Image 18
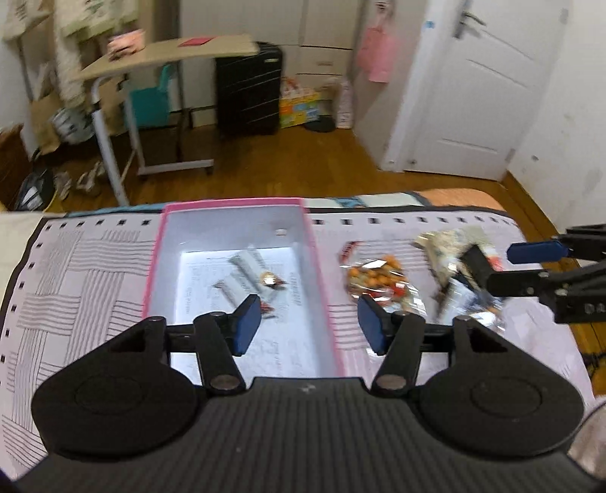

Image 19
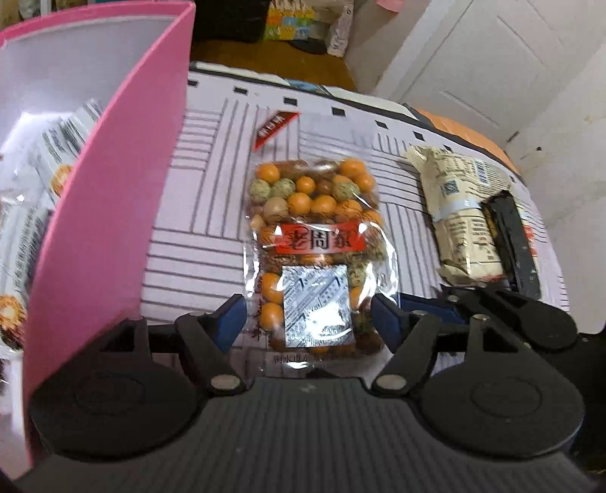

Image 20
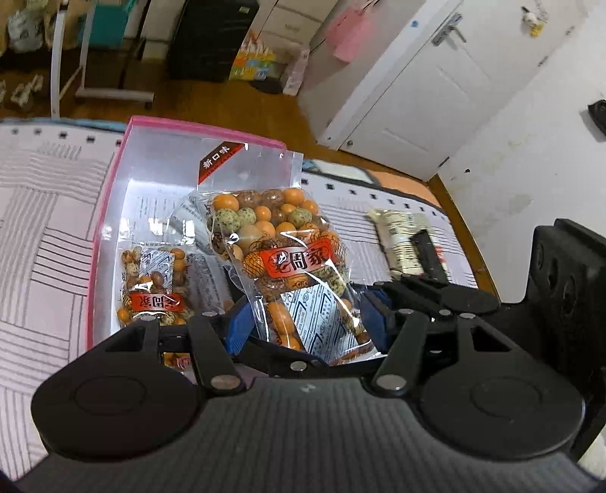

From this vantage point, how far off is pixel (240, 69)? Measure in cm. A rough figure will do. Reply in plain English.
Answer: The depth of pixel (240, 69) is 140 cm.
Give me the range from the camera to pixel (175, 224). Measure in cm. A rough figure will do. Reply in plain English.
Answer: Seen from the camera, pixel (175, 224) lies at a depth of 33 cm.
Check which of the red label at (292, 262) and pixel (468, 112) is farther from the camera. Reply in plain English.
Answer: When the red label at (292, 262) and pixel (468, 112) are compared by camera distance, the farther is pixel (468, 112).
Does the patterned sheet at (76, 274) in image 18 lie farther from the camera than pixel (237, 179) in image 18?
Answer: No
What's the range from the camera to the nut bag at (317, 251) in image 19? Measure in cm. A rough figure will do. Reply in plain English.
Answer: Looking through the camera, the nut bag at (317, 251) in image 19 is about 17 cm away.
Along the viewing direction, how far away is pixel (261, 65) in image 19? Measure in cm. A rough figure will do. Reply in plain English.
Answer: The image puts pixel (261, 65) in image 19 at a depth of 108 cm.
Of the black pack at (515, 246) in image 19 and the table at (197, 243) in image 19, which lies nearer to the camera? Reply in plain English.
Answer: Comparing how far the black pack at (515, 246) in image 19 and the table at (197, 243) in image 19 are from the camera, the nearer is the table.
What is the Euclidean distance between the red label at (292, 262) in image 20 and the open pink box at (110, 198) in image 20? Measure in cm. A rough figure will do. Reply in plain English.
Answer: The straight-line distance between the red label at (292, 262) in image 20 and the open pink box at (110, 198) in image 20 is 18 cm.
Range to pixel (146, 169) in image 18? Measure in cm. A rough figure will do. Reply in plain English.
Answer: The distance from the camera to pixel (146, 169) in image 18 is 114 cm.
